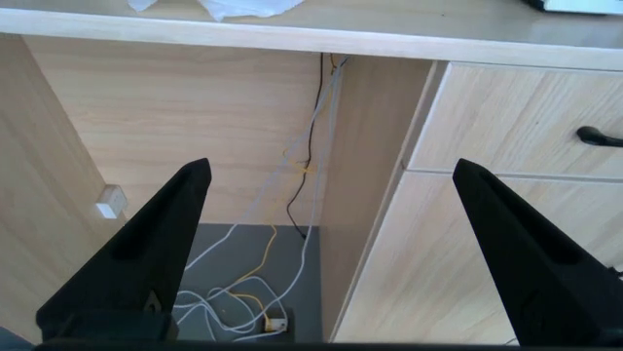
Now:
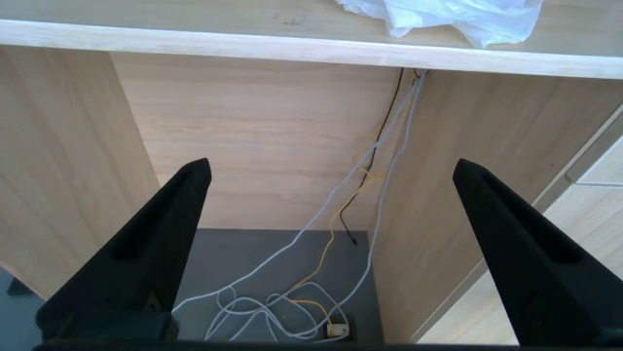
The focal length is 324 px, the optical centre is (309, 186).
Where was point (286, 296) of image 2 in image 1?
[228, 290]
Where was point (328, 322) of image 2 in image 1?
[264, 316]
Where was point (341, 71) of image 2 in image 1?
[260, 63]
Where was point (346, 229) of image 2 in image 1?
[293, 224]
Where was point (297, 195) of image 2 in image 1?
[241, 189]
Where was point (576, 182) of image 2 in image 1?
[407, 169]
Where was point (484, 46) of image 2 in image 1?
[224, 20]
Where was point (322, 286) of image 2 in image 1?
[265, 280]
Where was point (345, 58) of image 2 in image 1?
[99, 35]
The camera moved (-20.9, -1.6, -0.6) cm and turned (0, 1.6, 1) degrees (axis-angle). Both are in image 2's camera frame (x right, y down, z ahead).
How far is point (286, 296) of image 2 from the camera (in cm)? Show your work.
Same point in image 1: (228, 290)
Lens distortion: small
Without the rotation = (228, 290) rotated by (0, -1.6, -1) degrees = (220, 292)
Parallax in x = 220 - 286 = -66 px
Pixels from centre = 220 - 309 = -89 px
Depth = (focal length × move right - pixels from centre × move ahead) / parallax = (324 × (-20.9) - (-89) × (-0.6)) / (-66) = (-6771.6 - 53.4) / (-66) = -6825 / (-66) = 103.4 cm
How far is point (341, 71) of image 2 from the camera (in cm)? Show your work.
Same point in image 1: (260, 63)
Lens distortion: small
Without the rotation = (260, 63) rotated by (0, -1.6, -1) degrees = (249, 63)
Parallax in x = 249 - 341 = -92 px
Pixels from centre = 249 - 309 = -60 px
Depth = (focal length × move right - pixels from centre × move ahead) / parallax = (324 × (-20.9) - (-60) × (-0.6)) / (-92) = (-6771.6 - 36) / (-92) = -6807.6 / (-92) = 74.0 cm
